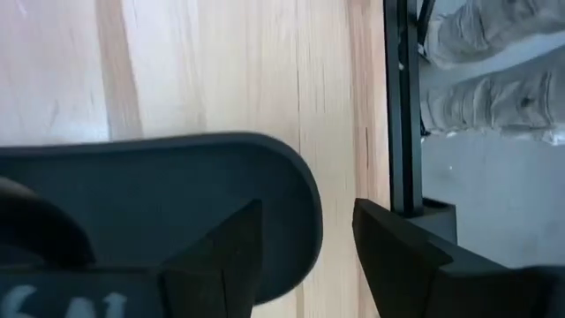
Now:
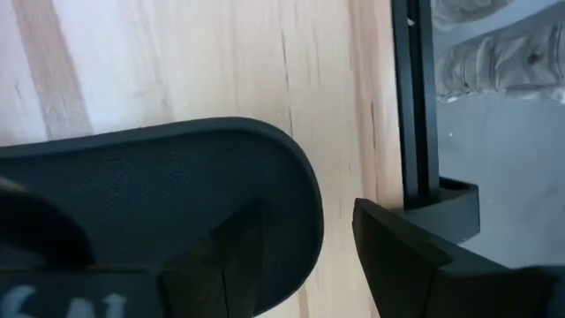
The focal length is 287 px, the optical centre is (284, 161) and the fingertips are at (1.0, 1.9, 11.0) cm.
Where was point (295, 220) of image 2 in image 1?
[298, 222]
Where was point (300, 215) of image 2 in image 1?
[303, 218]
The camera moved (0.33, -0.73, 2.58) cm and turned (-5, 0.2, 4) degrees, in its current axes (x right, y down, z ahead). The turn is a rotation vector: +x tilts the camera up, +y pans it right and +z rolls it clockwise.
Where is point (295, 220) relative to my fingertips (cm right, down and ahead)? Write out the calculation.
Match in image 1: (298, 222)
Lens distortion: small
Corrected for the turn = (298, 222) rotated by (5, -0.2, -4) degrees = (300, 195)
Disparity in y = 195 − 220 = -25 px
Pixels from centre = 195 − 161 = 34 px
Depth = (focal length × move down − pixels from centre × move ahead) / disparity = (287 × (-0.73) − 34 × 2.58) / (-25) = (-209.51 − 87.72) / (-25) = -297.23 / (-25) = 11.9 cm
Right of the camera = (x − centre x) × depth / focal length = (295 − 284) × 11.9 / 287 = 0.5 cm
Down from the camera = (y − centre y) × depth / focal length = (220 − 161) × 11.9 / 287 = 2.4 cm
From the fingertips = (right, down, depth) − fingertips = (0.5, 2.4, 11.9) − (1.0, 1.9, 11.0) = (-0.5, 0.5, 0.9) cm
Between the fingers? maybe
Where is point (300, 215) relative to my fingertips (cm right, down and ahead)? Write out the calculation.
Match in image 1: (303, 218)
Lens distortion: small
Corrected for the turn = (303, 218) rotated by (5, -0.2, -4) degrees = (305, 191)
Disparity in y = 191 − 215 = -24 px
Pixels from centre = 191 − 161 = 30 px
Depth = (focal length × move down − pixels from centre × move ahead) / disparity = (287 × (-0.73) − 30 × 2.58) / (-24) = (-209.51 − 77.4) / (-24) = -286.91 / (-24) = 12.0 cm
Right of the camera = (x − centre x) × depth / focal length = (300 − 284) × 12.0 / 287 = 0.7 cm
Down from the camera = (y − centre y) × depth / focal length = (215 − 161) × 12.0 / 287 = 2.3 cm
From the fingertips = (right, down, depth) − fingertips = (0.7, 2.3, 12.0) − (1.0, 1.9, 11.0) = (-0.3, 0.4, 1.0) cm
Between the fingers? maybe
